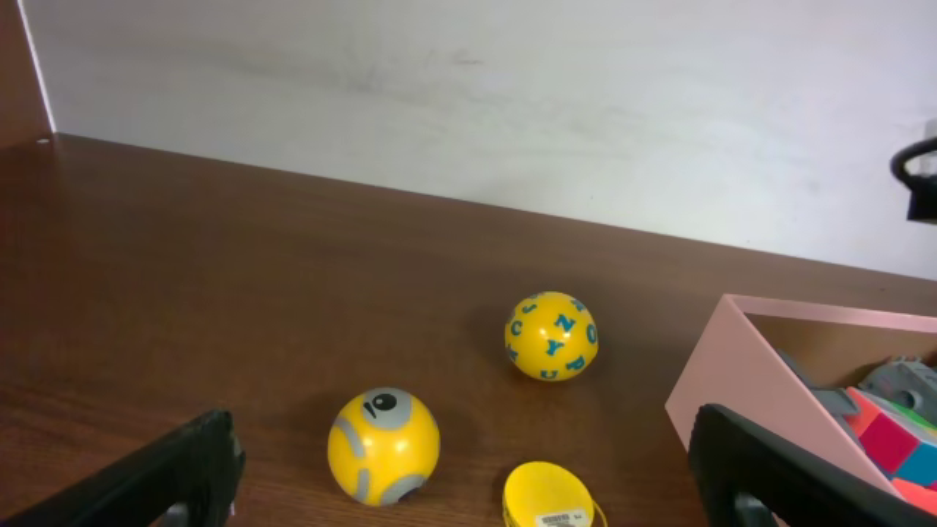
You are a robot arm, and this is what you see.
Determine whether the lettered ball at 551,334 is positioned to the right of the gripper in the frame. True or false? True
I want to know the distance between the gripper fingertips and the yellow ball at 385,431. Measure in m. 0.145 meters
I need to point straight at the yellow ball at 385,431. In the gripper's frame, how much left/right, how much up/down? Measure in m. Left by 0.040 meters; down by 0.099 meters
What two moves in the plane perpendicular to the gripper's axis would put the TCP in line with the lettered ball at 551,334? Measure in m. Right by 0.054 meters; down by 0.110 meters
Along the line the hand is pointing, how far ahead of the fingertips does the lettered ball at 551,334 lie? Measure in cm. 19.5 centimeters
